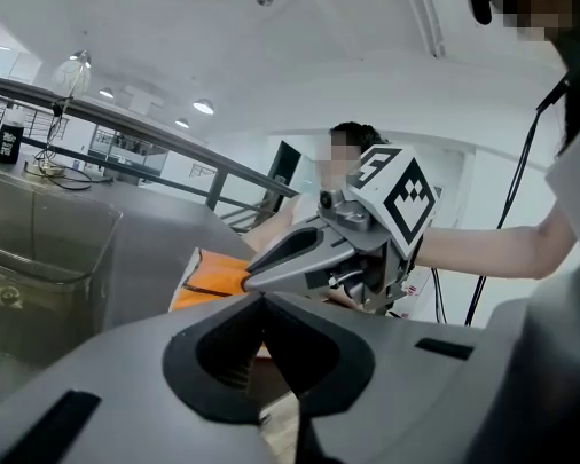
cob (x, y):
No cob visible.
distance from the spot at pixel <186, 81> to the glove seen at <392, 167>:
Not in view.
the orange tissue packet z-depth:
5.1 in.
